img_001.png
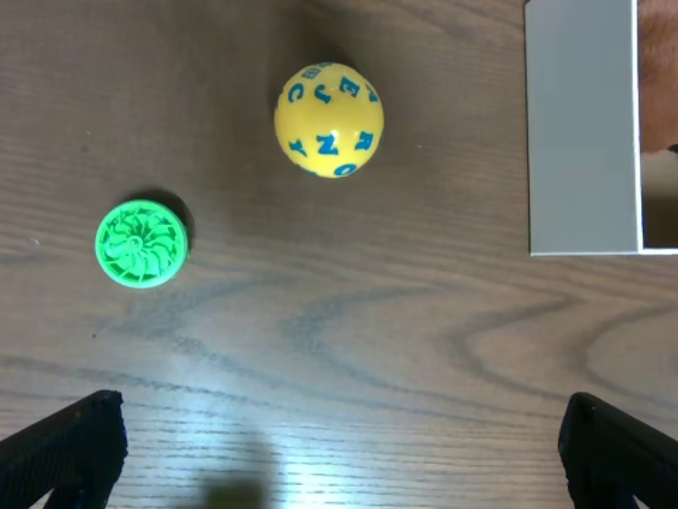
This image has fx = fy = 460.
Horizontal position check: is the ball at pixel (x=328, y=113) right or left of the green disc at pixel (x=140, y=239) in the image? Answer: right
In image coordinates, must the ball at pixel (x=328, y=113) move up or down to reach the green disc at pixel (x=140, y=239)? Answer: down
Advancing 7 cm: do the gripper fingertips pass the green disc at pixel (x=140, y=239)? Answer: No.
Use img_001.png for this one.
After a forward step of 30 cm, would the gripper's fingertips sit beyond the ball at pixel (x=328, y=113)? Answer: Yes.
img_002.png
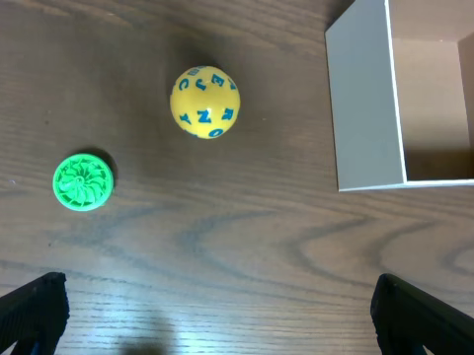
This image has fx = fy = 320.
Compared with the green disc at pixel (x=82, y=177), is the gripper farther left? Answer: No.
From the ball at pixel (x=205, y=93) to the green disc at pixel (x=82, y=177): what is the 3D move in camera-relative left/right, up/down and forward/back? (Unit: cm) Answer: left: 11.1, down: 7.1 and forward: 1.4
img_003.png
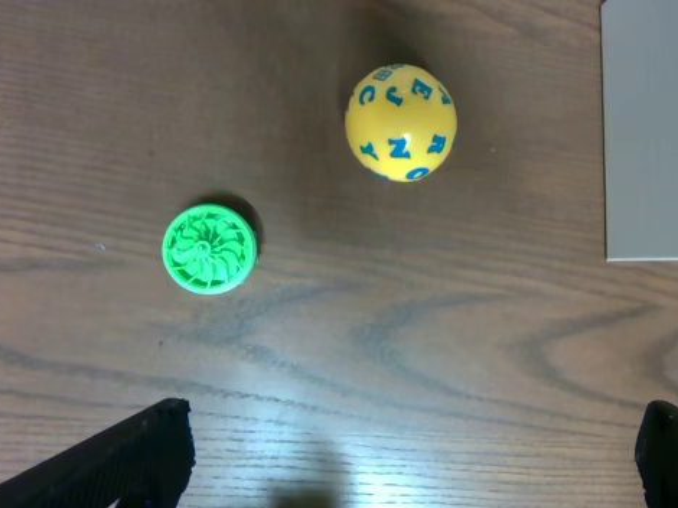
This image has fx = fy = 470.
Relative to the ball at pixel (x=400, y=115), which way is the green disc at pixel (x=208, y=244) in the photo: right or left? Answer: left
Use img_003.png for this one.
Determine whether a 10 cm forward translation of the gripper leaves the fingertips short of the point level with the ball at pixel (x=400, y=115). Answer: Yes.
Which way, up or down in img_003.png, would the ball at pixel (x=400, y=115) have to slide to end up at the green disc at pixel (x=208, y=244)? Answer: down
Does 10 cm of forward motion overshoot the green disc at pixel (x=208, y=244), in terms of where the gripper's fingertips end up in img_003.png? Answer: No.
